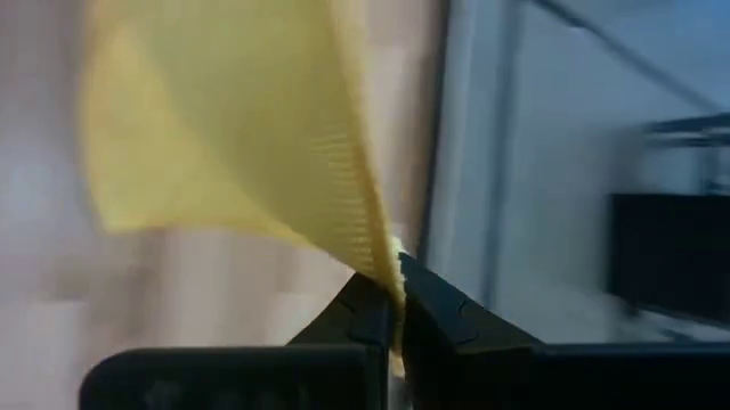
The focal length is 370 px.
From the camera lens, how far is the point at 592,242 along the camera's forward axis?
214.5 cm

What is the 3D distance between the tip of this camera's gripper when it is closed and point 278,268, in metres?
0.221

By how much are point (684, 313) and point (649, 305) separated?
0.165 meters

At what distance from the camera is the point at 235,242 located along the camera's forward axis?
29.2cm

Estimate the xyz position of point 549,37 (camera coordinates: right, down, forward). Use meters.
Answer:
(0.941, -0.853, 1.854)

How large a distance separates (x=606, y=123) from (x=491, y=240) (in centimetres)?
115.9

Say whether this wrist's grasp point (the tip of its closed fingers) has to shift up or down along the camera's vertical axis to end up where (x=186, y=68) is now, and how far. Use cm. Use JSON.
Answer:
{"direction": "up", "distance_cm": 11.2}

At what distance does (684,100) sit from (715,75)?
1.882 ft

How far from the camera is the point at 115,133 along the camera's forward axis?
0.248m

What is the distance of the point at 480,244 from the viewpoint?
1.667 meters

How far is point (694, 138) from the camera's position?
2.549 m

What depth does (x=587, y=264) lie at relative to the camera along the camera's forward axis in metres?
2.137

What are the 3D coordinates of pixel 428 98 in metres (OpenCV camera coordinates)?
(0.068, -0.112, 0.385)

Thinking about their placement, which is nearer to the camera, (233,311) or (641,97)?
(233,311)

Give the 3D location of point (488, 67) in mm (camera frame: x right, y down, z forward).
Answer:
(559, -614, 1639)

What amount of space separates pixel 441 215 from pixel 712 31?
384.9 cm

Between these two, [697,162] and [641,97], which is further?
[697,162]

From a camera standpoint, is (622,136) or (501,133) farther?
(622,136)

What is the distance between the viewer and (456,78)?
1.266ft

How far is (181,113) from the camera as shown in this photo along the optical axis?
10.06 inches

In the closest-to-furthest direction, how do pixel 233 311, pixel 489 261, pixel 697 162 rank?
pixel 233 311 < pixel 489 261 < pixel 697 162

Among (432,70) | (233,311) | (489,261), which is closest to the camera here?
(233,311)

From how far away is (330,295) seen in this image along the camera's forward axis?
1.107 ft

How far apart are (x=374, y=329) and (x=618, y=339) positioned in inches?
115.91

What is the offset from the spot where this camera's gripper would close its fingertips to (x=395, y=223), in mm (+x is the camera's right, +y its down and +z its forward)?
(22, 0, 262)

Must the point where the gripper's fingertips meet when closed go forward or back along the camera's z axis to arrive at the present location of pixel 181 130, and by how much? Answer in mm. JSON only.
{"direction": "forward", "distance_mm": 149}

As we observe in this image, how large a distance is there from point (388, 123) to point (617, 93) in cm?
246.4
